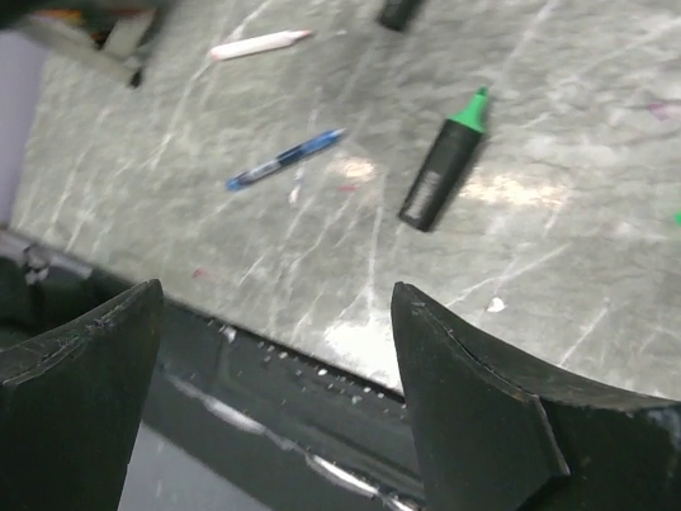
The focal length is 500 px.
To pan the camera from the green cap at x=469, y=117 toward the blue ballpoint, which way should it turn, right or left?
left
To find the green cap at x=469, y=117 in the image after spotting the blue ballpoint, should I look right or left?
right
